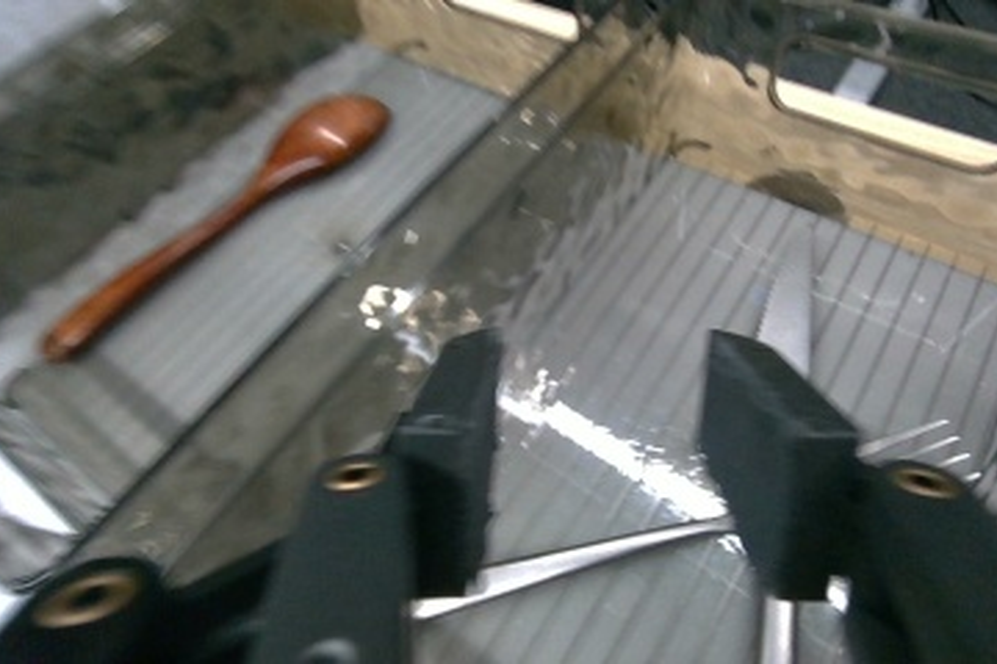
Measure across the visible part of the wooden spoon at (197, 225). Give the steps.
Physical size: about 17.1 cm
Edge pixels: (47, 332), (375, 100)
Size in the image = sqrt((375 - 47)^2 + (332 - 100)^2) = 402 px
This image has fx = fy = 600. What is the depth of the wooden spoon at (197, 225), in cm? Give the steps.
Distance from the camera = focal length * physical size / size in the image = 600 * 17.1 / 402 = 25.5 cm
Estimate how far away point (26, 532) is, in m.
0.21
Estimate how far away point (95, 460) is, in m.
0.22
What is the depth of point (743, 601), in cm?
17.3
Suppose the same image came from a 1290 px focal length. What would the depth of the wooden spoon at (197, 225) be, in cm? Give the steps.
Distance from the camera = focal length * physical size / size in the image = 1290 * 17.1 / 402 = 54.9 cm
